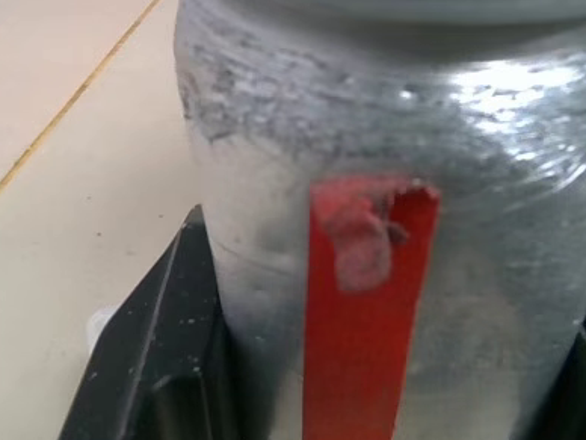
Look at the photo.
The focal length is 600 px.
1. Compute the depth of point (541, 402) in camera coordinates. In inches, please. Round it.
3 in
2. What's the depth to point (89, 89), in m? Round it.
0.42 m
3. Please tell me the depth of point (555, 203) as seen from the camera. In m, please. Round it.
0.05 m
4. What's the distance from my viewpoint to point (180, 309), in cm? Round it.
7 cm
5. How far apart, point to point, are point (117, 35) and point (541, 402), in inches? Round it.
19 in
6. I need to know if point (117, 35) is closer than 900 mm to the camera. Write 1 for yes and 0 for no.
1
